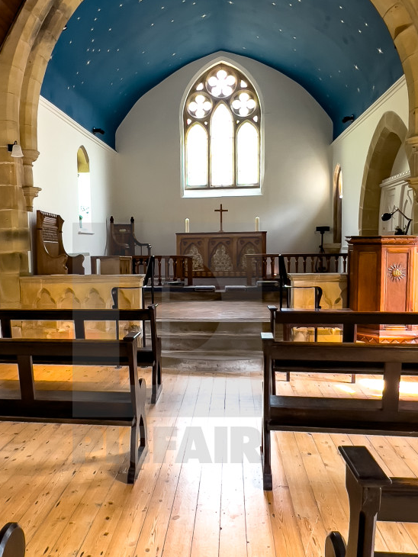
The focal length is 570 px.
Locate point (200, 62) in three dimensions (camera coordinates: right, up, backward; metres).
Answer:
(-0.20, 4.39, -11.93)

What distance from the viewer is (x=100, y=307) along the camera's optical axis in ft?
19.8

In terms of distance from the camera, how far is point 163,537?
7.43ft

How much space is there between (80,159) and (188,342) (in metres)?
4.97

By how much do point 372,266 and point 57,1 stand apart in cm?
409

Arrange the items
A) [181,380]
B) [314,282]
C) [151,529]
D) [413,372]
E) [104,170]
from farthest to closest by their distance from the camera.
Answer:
[104,170] → [314,282] → [181,380] → [413,372] → [151,529]

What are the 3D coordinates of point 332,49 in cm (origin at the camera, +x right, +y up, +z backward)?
(178, 332, -864)

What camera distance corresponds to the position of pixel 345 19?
7407 millimetres

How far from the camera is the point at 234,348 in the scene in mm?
5627

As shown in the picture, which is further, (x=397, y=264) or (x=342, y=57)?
(x=342, y=57)

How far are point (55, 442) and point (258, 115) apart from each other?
393 inches

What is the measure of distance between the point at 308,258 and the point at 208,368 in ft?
18.5

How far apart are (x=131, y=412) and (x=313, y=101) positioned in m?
10.3

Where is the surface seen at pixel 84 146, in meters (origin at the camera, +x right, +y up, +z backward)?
(-2.09, 2.17, -9.42)

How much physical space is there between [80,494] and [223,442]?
38.7 inches

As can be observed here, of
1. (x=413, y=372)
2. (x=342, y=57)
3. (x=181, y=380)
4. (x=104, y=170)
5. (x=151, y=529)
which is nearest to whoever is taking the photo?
(x=151, y=529)

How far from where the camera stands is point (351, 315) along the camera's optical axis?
11.9 ft

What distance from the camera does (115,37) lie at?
26.7ft

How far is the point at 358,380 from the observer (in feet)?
15.6

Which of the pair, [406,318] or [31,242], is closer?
[406,318]

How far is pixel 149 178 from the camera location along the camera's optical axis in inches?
475

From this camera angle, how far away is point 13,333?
19.7 ft

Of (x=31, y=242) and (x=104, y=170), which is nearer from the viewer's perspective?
(x=31, y=242)
